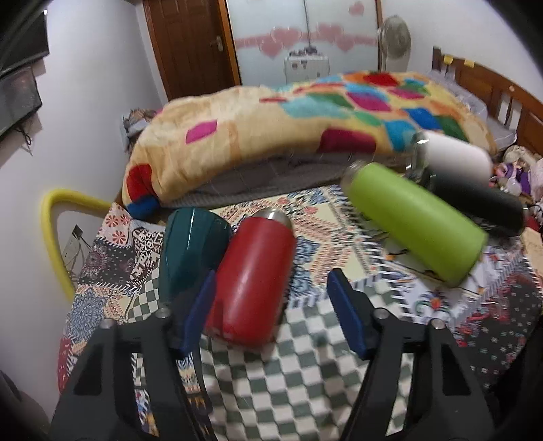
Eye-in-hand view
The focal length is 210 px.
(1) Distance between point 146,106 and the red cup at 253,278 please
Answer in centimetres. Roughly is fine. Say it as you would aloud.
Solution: two hundred thirty-seven centimetres
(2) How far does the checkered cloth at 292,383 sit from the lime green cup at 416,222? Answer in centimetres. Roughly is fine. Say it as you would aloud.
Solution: eighteen centimetres
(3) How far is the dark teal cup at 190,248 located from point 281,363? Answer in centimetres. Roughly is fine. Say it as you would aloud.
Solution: twelve centimetres
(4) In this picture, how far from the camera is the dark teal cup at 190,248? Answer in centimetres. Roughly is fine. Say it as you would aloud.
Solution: seventeen centimetres
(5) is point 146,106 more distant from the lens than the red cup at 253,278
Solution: yes
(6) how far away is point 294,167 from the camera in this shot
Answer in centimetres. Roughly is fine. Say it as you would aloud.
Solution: fifty-six centimetres
